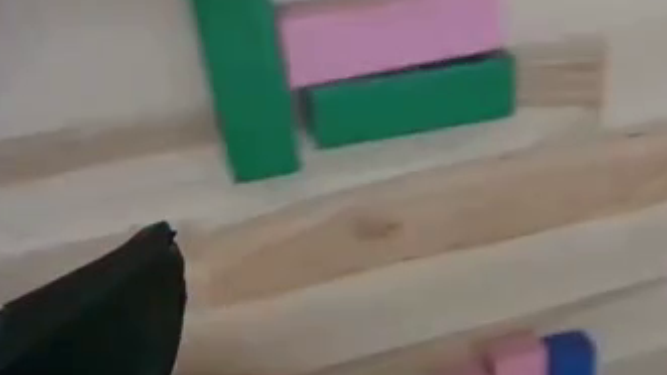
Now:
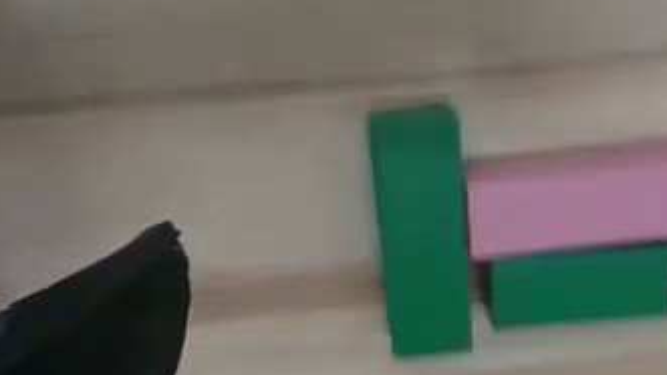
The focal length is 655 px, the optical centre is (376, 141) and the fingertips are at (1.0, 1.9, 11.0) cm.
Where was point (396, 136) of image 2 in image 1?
out of view
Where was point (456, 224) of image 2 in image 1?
[276, 65]
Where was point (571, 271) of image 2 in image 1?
[377, 93]
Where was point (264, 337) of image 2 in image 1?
[120, 180]
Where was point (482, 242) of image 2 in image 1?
[298, 75]
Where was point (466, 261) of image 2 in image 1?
[288, 95]
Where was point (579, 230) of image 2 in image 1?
[379, 58]
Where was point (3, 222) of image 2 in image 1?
out of view
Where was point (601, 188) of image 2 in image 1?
[393, 19]
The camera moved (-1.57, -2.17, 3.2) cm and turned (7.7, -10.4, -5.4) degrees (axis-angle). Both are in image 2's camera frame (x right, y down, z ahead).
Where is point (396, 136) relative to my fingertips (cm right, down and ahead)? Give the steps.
In image 1: out of view, so can't triangulate
Depth by eye ~ 17.4 cm
Right of the camera = (x - centre x) * depth / focal length = (396 - 376) * 17.4 / 655 = 0.5 cm
Down from the camera = (y - centre y) * depth / focal length = (136 - 141) * 17.4 / 655 = -0.1 cm
From the fingertips = (right, down, depth) - fingertips = (0.5, -0.1, 17.4) - (1.0, 1.9, 11.0) = (-0.5, -2.0, 6.4) cm
Between the fingers? no
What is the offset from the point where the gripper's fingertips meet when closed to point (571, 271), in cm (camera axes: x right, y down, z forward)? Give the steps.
In image 1: (377, 93)
Lens distortion: small
With the camera's turn undone = (377, 93) rotated by (-7.7, 10.4, 5.4) degrees = (498, 187)
Shift in y = 187 - 271 = -84 px
Pixels from centre = 187 - 141 = 46 px
Depth = (focal length * move down - pixels from centre * move ahead) / shift = (655 * (-2.17) - 46 * 3.2) / (-84) = (-1421.35 - 147.2) / (-84) = -1568.55 / (-84) = 18.7 cm
Right of the camera = (x - centre x) * depth / focal length = (571 - 376) * 18.7 / 655 = 5.6 cm
Down from the camera = (y - centre y) * depth / focal length = (271 - 141) * 18.7 / 655 = 3.7 cm
From the fingertips = (right, down, depth) - fingertips = (5.6, 3.7, 18.7) - (1.0, 1.9, 11.0) = (4.6, 1.8, 7.7) cm
Between the fingers? no
